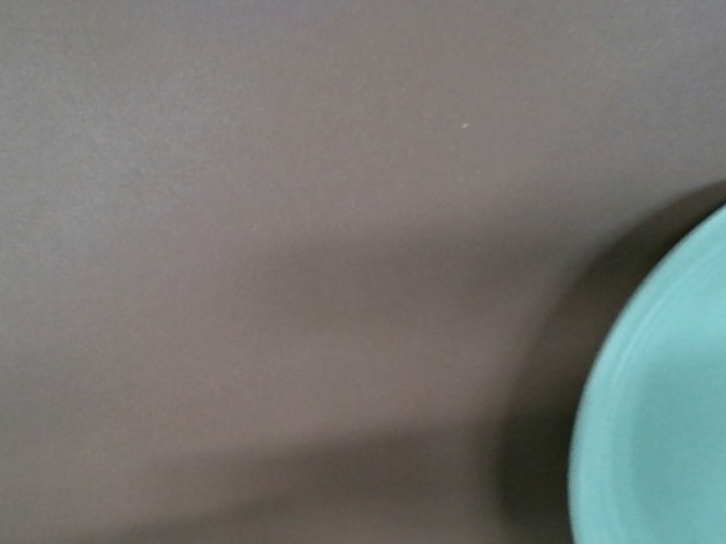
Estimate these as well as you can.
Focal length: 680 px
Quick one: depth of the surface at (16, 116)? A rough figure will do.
It's about 21 centimeters away.

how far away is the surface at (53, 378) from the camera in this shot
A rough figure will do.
Somewhere near 22 centimeters.

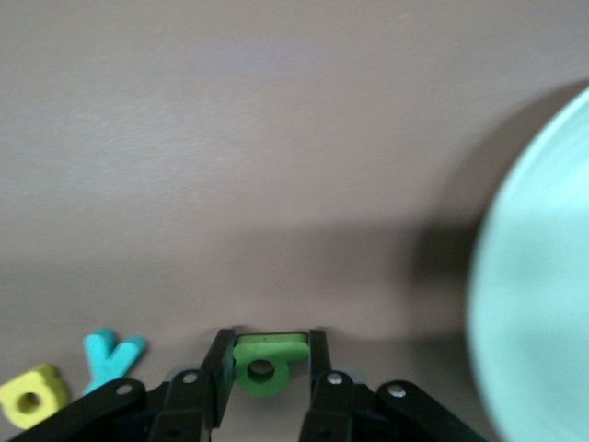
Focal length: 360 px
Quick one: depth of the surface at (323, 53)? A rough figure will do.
It's about 15 centimeters away.

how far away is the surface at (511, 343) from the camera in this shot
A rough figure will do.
Somewhere near 15 centimeters.

